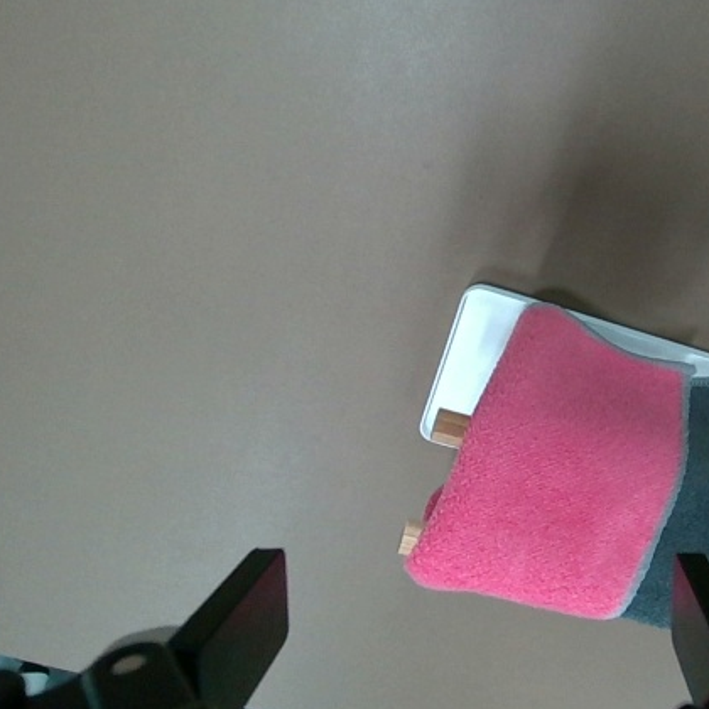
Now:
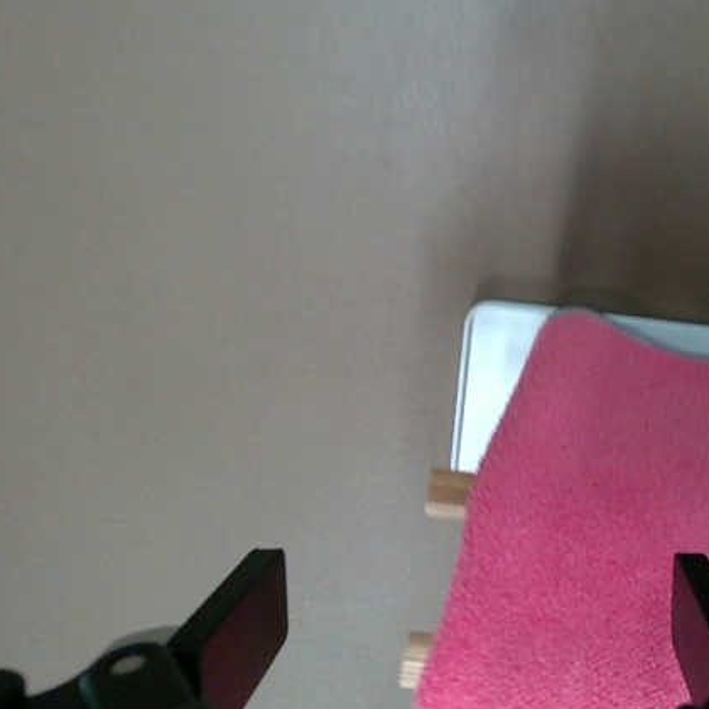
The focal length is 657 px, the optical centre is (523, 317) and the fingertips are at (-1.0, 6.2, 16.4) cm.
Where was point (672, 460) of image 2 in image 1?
[606, 428]
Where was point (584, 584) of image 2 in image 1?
[535, 502]
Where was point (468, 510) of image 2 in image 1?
[464, 441]
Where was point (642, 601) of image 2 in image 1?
[571, 518]
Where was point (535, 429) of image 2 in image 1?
[516, 392]
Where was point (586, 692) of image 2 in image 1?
[525, 571]
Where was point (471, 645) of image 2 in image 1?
[454, 530]
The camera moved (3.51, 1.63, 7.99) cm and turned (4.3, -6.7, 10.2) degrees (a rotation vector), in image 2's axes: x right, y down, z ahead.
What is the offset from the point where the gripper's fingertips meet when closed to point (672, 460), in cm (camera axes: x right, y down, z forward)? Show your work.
In image 1: (606, 428)
Lens distortion: small
Without the rotation = (606, 428) rotated by (-4.3, 6.7, -10.2) degrees = (711, 458)
Shift in x = 711 - 672 = 39 px
Pixels from centre = 711 - 523 = 188 px
Depth = (focal length * move right - pixels from centre * move ahead) / shift = (657 * 3.51 - 188 * 7.99) / 39 = (2306.07 - 1502.12) / 39 = 803.95 / 39 = 20.6 cm
Right of the camera = (x - centre x) * depth / focal length = (672 - 523) * 20.6 / 657 = 4.7 cm
Down from the camera = (y - centre y) * depth / focal length = (460 - 317) * 20.6 / 657 = 4.5 cm
From the fingertips = (right, down, depth) - fingertips = (4.7, 4.5, 20.6) - (-1.0, 6.2, 16.4) = (5.7, -1.7, 4.2) cm
Is that point where the fingertips would close? no
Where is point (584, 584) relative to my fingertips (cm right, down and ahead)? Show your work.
In image 1: (535, 502)
Lens distortion: small
Without the rotation = (535, 502) rotated by (-4.3, 6.7, -10.2) degrees = (652, 547)
Shift in x = 652 - 584 = 68 px
Pixels from centre = 652 - 523 = 129 px
Depth = (focal length * move right - pixels from centre * move ahead) / shift = (657 * 3.51 - 129 * 7.99) / 68 = (2306.07 - 1030.71) / 68 = 1275.36 / 68 = 18.8 cm
Right of the camera = (x - centre x) * depth / focal length = (584 - 523) * 18.8 / 657 = 1.7 cm
Down from the camera = (y - centre y) * depth / focal length = (584 - 317) * 18.8 / 657 = 7.6 cm
From the fingertips = (right, down, depth) - fingertips = (1.7, 7.6, 18.8) - (-1.0, 6.2, 16.4) = (2.7, 1.4, 2.4) cm
Is that point where the fingertips would close? no
